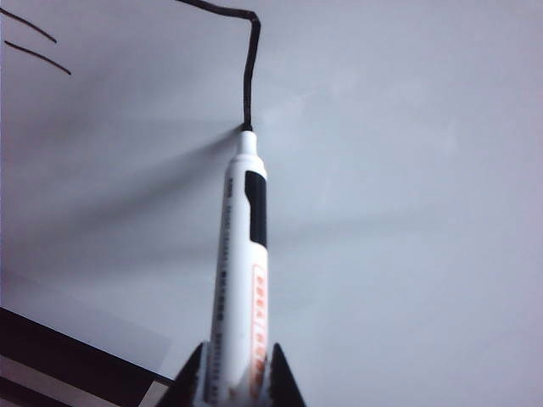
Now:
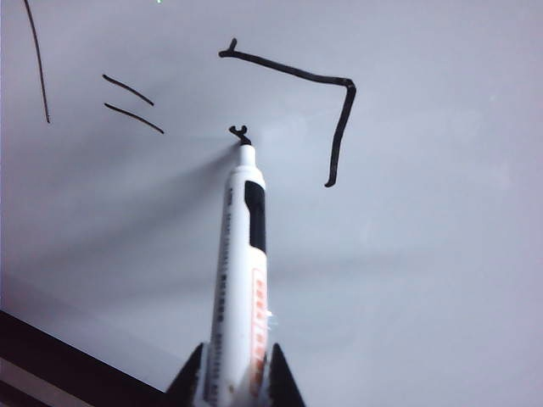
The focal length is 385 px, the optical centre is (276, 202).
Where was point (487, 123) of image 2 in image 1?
[389, 62]
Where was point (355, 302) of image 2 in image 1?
[281, 252]
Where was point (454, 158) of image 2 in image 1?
[361, 101]
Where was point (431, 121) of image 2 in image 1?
[337, 60]
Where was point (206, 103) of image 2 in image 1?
[111, 40]
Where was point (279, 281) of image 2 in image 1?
[207, 234]
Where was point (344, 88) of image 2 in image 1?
[249, 22]
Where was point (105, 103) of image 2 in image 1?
[6, 42]
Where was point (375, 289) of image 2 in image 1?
[298, 239]
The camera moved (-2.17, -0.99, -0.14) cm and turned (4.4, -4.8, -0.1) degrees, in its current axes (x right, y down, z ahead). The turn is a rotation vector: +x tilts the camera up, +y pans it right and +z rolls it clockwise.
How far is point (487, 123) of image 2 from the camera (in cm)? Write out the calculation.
In image 1: (389, 62)
Lens distortion: small
Without the rotation = (389, 62) rotated by (-4.4, 4.8, 0.1) degrees = (422, 91)
Disparity in x = 422 - 487 = -65 px
Pixels from centre = 422 - 276 = 146 px
Depth = (focal length * move right - pixels from centre * move ahead) / disparity = (385 * (-2.17) - 146 * (-0.14)) / (-65) = (-835.45 - (-20.44)) / (-65) = -815.01 / (-65) = 12.5 cm
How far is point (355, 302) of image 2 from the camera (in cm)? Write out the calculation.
In image 1: (281, 252)
Lens distortion: small
Without the rotation = (281, 252) rotated by (-4.4, 4.8, 0.1) degrees = (314, 283)
Disparity in x = 314 - 355 = -41 px
Pixels from centre = 314 - 276 = 38 px
Depth = (focal length * move right - pixels from centre * move ahead) / disparity = (385 * (-2.17) - 38 * (-0.14)) / (-41) = (-835.45 - (-5.32)) / (-41) = -830.13 / (-41) = 20.2 cm
